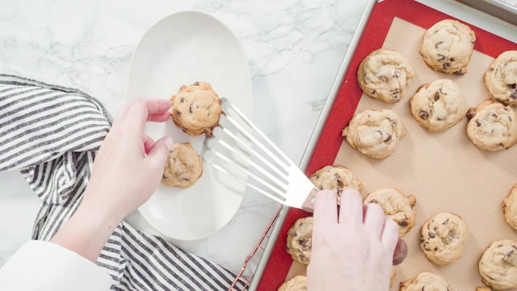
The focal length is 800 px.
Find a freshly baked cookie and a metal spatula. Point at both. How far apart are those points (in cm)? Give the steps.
Freshly baked cookie: pixel (374, 132), depth ≈ 93.9 cm
Metal spatula: pixel (262, 164), depth ≈ 103.1 cm
Gap in the image plane ≈ 13.7 cm
Depth gap = 103.1 - 93.9 = 9.2 cm
Distance = √(gap in the image plane² + depth gap²) = √(13.7² + 9.2²) = 16.5 cm
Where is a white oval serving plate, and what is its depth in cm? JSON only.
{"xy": [163, 78], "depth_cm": 101.0}
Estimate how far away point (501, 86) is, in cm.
95.4
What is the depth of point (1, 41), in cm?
104.8
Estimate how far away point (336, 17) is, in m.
1.05
